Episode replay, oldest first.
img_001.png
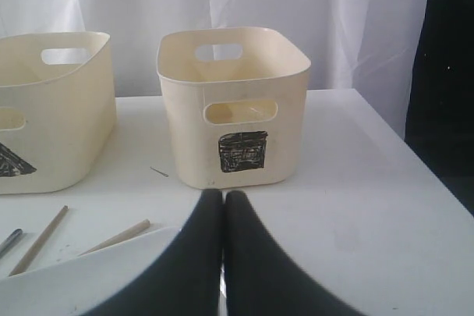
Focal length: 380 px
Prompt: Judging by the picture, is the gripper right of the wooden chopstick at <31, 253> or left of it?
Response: right

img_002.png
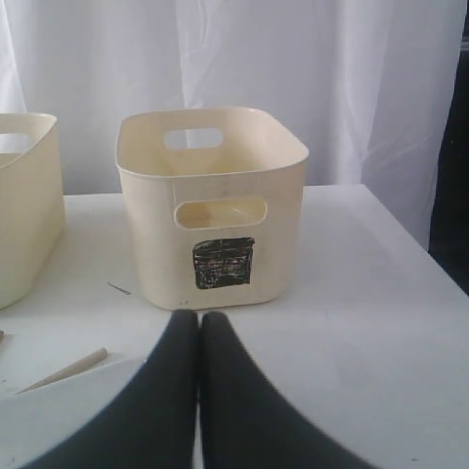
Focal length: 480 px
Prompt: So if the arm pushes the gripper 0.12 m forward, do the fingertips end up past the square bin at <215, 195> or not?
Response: nope

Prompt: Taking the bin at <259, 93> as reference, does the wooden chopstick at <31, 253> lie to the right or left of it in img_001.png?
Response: left

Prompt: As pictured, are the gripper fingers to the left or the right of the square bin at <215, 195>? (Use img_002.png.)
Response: left

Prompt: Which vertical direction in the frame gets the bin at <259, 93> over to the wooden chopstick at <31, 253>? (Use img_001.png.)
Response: down

